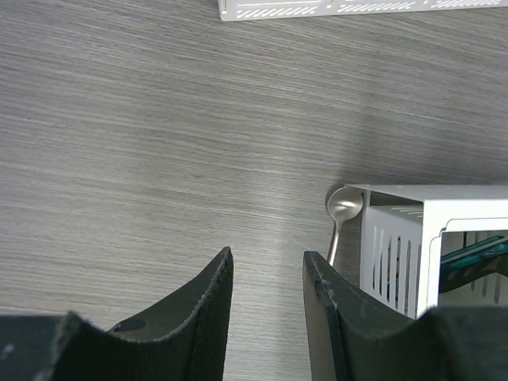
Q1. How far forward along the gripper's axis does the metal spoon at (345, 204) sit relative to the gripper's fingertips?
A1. 11.7cm

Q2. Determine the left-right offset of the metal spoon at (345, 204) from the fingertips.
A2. Right: 5.9cm

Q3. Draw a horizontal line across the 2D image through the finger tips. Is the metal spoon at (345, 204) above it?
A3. Yes

